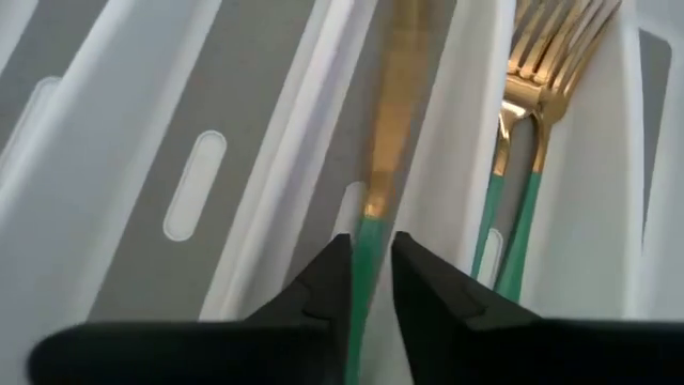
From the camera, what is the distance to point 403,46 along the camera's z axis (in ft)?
0.475

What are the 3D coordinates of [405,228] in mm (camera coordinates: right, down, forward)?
(24, 13, 126)

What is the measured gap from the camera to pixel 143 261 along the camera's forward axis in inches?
4.77

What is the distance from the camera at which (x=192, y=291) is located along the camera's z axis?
0.124 m

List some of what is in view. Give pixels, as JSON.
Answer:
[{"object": "knife", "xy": [390, 118]}]

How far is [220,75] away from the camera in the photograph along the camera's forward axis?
0.134m

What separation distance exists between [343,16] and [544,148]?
0.102 meters

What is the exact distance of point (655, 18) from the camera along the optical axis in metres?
0.151

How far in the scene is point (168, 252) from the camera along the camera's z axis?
0.123 meters

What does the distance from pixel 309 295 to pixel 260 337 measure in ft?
0.102

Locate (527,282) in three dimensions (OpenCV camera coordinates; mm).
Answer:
(75, 36, 138)

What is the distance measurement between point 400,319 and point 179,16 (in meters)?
0.134

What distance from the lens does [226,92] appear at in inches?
5.26

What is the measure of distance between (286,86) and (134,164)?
2.45 inches

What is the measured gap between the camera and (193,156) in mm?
129
